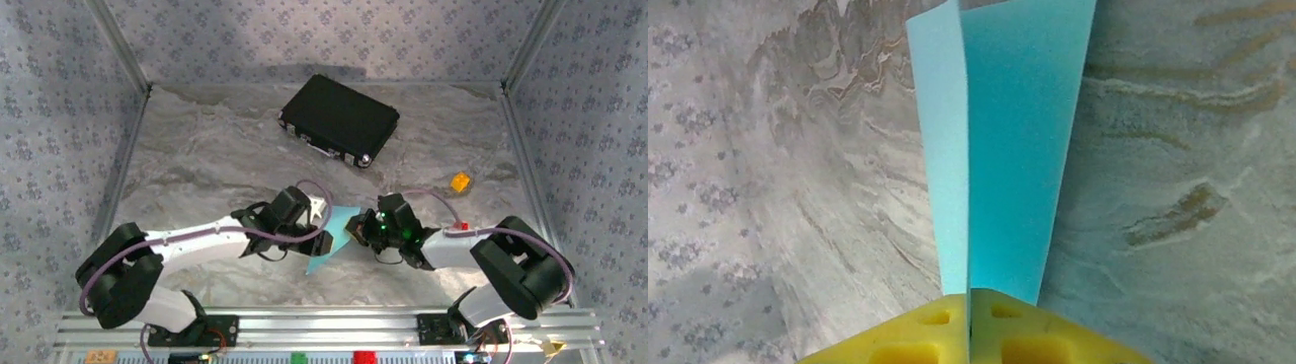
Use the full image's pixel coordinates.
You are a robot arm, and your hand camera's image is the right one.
the folded layers at pixel <1011, 152> side relative to gripper (left/right) ... right
range to the folded layers at pixel <1011, 152> ... 12 centimetres
vertical aim offset for the folded layers at pixel <1011, 152>, gripper frame ... up: 2 centimetres
